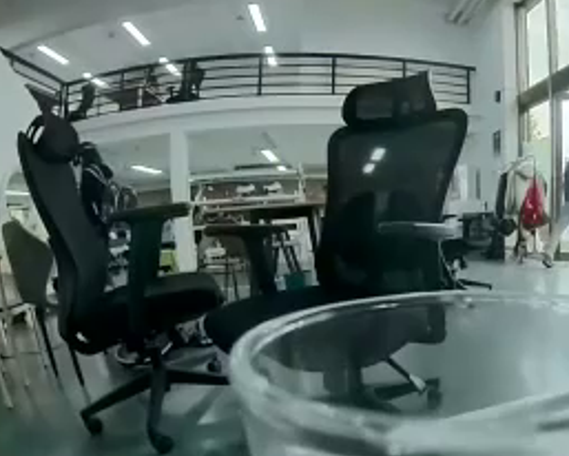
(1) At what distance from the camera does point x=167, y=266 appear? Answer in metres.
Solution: 5.97
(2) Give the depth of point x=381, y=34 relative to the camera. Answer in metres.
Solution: 5.28
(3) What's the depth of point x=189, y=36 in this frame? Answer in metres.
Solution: 5.91
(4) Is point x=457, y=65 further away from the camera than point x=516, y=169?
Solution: Yes
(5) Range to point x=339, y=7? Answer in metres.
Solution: 5.34
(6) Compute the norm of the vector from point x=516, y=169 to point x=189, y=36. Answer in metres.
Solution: 5.68
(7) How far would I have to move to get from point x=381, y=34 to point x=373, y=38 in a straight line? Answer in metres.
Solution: 0.17
